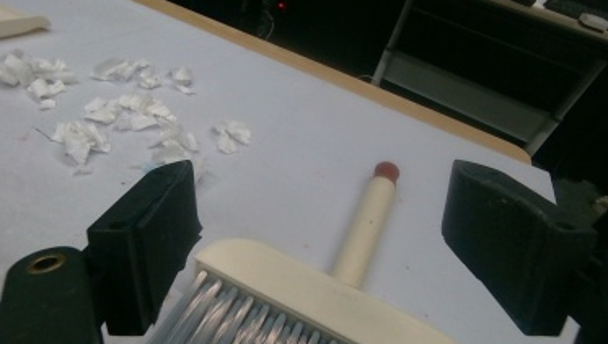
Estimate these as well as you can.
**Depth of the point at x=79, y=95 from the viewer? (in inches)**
12.2 in

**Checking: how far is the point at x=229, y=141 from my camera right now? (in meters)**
0.312 m

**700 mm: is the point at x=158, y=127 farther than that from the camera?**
no

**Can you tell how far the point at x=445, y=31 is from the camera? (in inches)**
58.6 in

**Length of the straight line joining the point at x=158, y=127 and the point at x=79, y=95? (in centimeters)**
8.3 cm

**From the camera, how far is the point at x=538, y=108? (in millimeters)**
1490 mm

